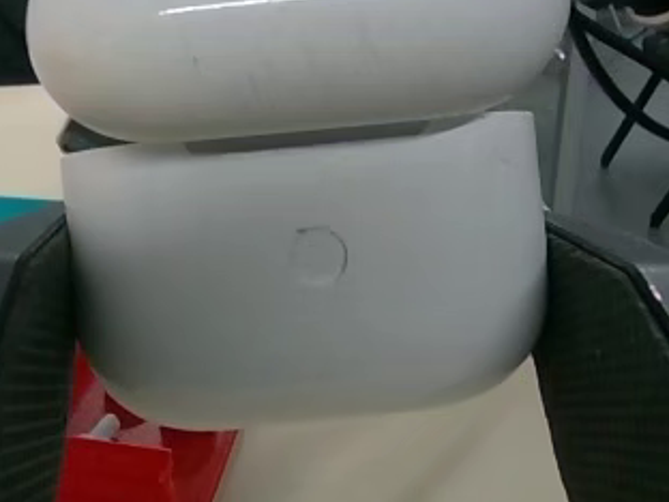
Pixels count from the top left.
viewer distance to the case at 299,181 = 8.2 cm
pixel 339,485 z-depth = 31.4 cm
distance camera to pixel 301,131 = 8.4 cm
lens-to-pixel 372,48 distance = 7.9 cm
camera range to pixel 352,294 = 8.6 cm
